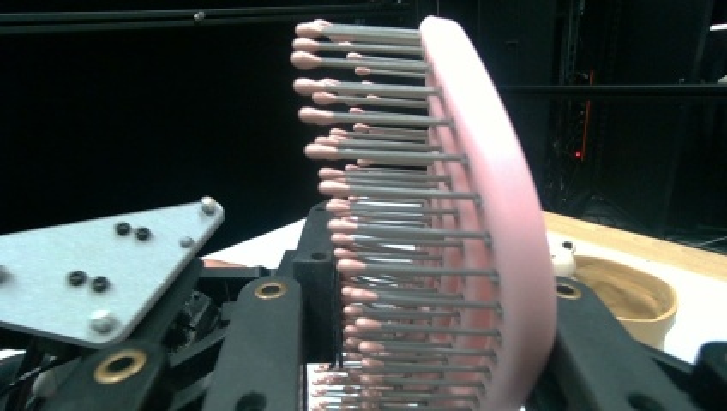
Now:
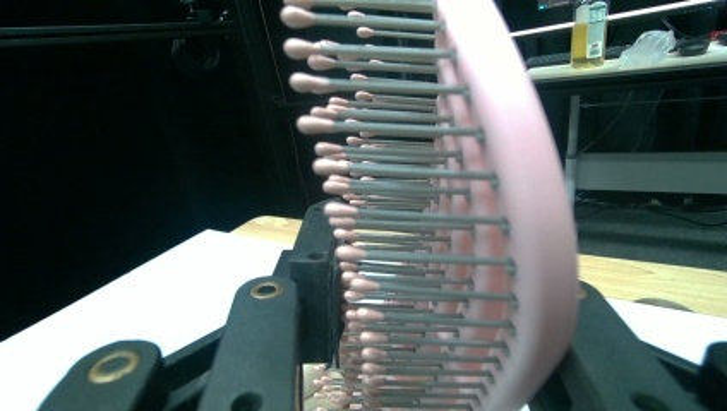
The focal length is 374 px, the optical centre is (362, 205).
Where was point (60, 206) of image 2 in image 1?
[255, 151]
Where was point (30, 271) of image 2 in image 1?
[228, 198]
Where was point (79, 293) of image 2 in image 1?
[255, 223]
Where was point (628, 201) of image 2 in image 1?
out of view
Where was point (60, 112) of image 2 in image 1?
[267, 75]
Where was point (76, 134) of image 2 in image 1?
[274, 94]
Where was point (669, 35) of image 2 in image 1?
out of view
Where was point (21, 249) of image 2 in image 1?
[226, 179]
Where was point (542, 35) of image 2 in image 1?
out of view
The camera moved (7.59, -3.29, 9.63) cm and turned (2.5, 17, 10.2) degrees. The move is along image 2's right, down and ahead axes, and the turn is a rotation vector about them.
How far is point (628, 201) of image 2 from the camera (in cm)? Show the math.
Same point in image 1: out of view, so can't triangulate
Estimated depth ≈ 172.7 cm
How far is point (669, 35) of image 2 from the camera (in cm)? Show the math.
Same point in image 1: out of view, so can't triangulate
Estimated depth ≈ 91.0 cm
